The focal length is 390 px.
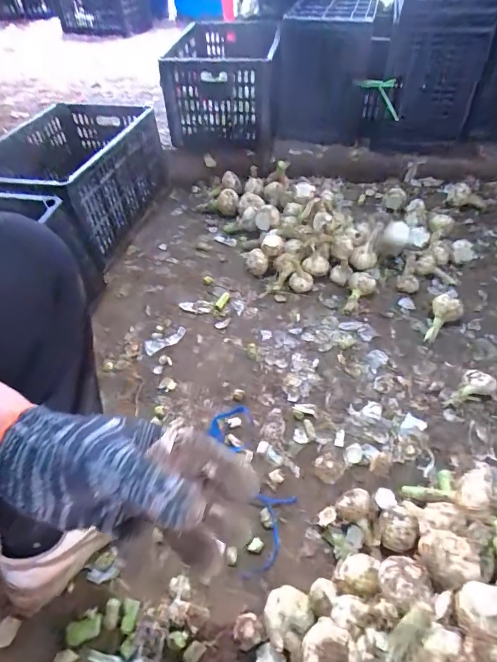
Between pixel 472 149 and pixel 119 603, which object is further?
pixel 472 149

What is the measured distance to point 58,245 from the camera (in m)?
0.374

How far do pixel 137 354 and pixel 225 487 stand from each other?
21.25 inches

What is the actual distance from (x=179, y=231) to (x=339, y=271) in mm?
442

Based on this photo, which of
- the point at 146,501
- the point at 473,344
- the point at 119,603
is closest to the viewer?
the point at 146,501

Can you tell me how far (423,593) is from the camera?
42.1 cm

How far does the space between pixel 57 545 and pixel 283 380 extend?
41.9 centimetres

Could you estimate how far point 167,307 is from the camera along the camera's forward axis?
0.808 metres

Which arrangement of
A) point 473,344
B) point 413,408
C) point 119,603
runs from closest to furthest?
1. point 119,603
2. point 413,408
3. point 473,344

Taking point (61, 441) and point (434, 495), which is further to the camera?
point (434, 495)

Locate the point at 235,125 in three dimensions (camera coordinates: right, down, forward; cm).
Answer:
(-3.8, -57.7, 108.6)

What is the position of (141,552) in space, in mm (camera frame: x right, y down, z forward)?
(-150, 311, 544)

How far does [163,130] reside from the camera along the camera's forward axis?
1.192 metres

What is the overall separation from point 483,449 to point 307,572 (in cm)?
33.7

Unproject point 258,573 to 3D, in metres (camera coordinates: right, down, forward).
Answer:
(0.014, 0.331, 0.529)

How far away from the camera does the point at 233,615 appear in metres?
0.495

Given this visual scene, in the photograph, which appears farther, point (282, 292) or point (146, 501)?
point (282, 292)

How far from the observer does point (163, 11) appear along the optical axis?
2.142 metres

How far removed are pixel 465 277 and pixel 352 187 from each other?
420 mm

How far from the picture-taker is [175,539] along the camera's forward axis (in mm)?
258

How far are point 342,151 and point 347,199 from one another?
145 millimetres

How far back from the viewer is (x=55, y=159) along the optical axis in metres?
1.058

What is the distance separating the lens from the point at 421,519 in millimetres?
487
